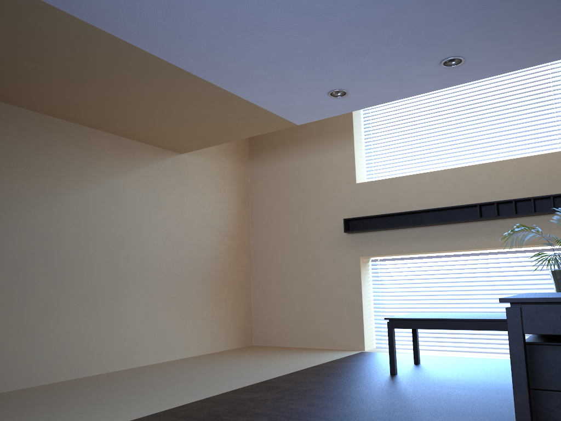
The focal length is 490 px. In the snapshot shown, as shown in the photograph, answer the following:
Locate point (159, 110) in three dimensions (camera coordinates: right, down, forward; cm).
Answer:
(-139, -130, 558)

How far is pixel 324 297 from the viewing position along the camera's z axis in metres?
7.67

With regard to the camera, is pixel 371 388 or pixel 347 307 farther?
pixel 347 307

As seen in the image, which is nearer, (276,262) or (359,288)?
(359,288)

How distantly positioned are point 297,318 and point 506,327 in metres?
3.79

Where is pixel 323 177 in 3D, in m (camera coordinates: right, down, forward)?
(0.70, -0.75, 7.88)

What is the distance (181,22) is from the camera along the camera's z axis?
148 inches

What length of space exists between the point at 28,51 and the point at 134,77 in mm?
923

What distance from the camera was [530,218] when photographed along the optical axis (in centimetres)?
613

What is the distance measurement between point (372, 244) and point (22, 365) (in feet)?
15.7

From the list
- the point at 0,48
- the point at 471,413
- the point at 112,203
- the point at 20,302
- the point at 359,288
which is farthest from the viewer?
the point at 359,288

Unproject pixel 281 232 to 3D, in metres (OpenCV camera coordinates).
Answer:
(0.01, 0.15, 8.25)

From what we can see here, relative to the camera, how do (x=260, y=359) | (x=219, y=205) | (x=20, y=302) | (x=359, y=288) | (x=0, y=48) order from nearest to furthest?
(x=0, y=48) < (x=20, y=302) < (x=260, y=359) < (x=359, y=288) < (x=219, y=205)

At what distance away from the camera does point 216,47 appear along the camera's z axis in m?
4.18

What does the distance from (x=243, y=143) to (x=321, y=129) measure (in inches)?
60.4

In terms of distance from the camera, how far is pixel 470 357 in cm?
625

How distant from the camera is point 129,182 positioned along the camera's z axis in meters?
6.51

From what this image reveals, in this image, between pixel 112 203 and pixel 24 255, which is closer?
pixel 24 255

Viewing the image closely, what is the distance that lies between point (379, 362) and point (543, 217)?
8.94ft

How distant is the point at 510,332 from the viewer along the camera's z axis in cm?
212

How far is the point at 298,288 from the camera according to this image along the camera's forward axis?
795 cm

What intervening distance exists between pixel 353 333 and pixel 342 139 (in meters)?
3.03

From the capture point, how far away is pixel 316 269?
780 cm
